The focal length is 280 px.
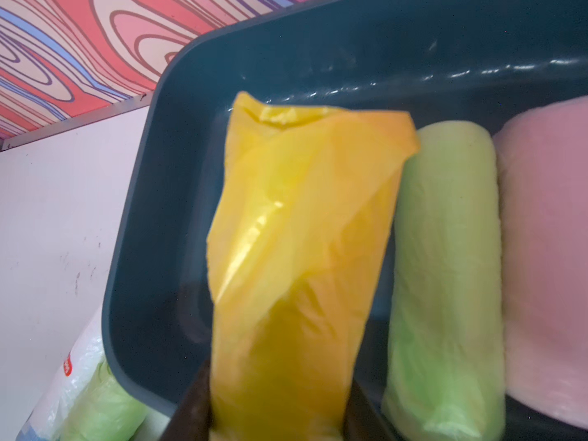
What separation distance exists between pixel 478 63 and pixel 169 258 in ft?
0.911

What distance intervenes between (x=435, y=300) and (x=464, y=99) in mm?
142

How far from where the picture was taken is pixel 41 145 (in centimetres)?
39.9

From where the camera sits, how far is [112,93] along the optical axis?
36.9 cm

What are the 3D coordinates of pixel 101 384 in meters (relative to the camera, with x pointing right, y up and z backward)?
(-0.150, -0.119, -0.205)

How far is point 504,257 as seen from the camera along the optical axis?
0.152 metres

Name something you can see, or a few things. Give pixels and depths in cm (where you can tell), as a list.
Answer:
- green roll (444, 285): 14.8 cm
- yellow roll (299, 230)

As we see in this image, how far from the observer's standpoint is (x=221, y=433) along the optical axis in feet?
0.205

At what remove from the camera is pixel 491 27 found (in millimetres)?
181

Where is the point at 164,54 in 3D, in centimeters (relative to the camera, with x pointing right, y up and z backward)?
(-15.6, 18.7, -31.3)

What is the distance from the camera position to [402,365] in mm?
148

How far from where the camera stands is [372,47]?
202mm

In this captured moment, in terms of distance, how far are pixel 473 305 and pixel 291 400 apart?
0.122 metres

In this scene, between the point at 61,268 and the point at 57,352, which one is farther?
the point at 61,268

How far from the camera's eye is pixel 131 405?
21.5cm

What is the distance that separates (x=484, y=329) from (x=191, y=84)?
0.267 m

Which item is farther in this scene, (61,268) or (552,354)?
(61,268)

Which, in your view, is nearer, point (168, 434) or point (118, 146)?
point (168, 434)
